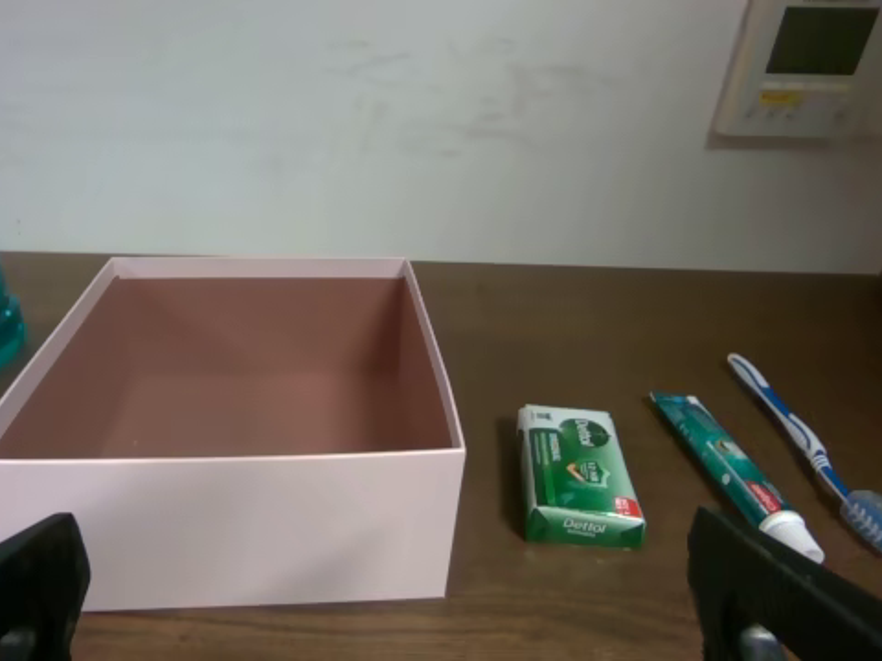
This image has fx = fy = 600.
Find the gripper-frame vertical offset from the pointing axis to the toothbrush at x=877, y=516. Down 149 mm.
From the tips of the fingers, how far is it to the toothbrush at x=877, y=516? Approx. 351 mm.
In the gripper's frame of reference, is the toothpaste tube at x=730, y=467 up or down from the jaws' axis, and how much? Down 141 mm.
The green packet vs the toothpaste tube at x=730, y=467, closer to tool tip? The green packet.
